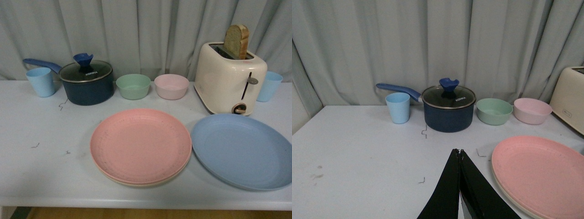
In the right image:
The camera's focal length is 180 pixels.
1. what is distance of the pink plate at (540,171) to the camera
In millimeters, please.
Roughly 412 millimeters from the viewpoint.
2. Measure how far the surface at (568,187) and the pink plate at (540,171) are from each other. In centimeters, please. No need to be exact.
About 6 centimeters, straight-line.
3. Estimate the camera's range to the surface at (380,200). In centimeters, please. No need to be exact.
36 centimeters or so.
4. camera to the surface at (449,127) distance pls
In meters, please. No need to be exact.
The camera is 0.54 meters from the surface at (449,127).
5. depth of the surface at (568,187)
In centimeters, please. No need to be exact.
It's roughly 37 centimeters from the lens.
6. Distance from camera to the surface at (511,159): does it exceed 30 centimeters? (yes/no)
Yes
